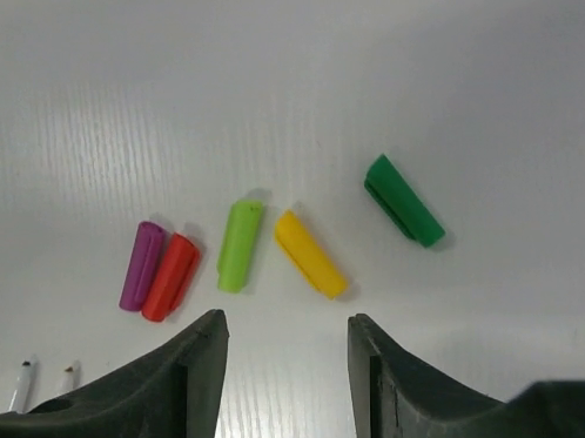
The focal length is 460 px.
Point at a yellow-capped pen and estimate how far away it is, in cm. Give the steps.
Pixel: (294, 238)
Opposite edges: (279, 220), (339, 295)
Apparent size = sqrt((339 - 279)^2 + (295 - 220)^2) = 96 px
Actual size ≈ 4.1 cm
Depth = focal length * actual size / apparent size = 460 * 4.1 / 96 = 19.6 cm
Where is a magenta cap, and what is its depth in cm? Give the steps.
Pixel: (150, 237)
Opposite edges: (132, 310), (154, 224)
Apparent size = sqrt((154 - 132)^2 + (310 - 224)^2) = 89 px
Actual size ≈ 4.2 cm
Depth = focal length * actual size / apparent size = 460 * 4.2 / 89 = 21.7 cm
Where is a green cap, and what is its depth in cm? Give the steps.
Pixel: (385, 184)
Opposite edges: (372, 167), (433, 243)
Apparent size = sqrt((433 - 372)^2 + (243 - 167)^2) = 97 px
Actual size ≈ 4.0 cm
Depth = focal length * actual size / apparent size = 460 * 4.0 / 97 = 19.0 cm
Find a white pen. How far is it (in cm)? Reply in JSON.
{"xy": [22, 393], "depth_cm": 23.5}
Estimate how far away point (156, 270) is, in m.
0.22
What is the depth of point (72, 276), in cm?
22.8
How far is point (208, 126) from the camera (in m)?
0.21
